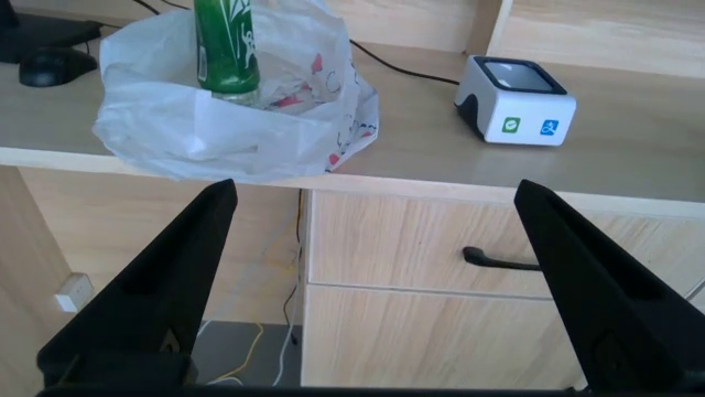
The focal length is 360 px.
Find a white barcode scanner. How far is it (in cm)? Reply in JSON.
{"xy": [514, 105], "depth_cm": 34.8}
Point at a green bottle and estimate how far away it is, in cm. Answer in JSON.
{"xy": [228, 71], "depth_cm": 37.1}
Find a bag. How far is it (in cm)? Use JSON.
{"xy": [294, 130], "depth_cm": 22.5}
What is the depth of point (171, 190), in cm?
85.9
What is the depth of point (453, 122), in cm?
40.9
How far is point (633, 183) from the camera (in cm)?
32.9
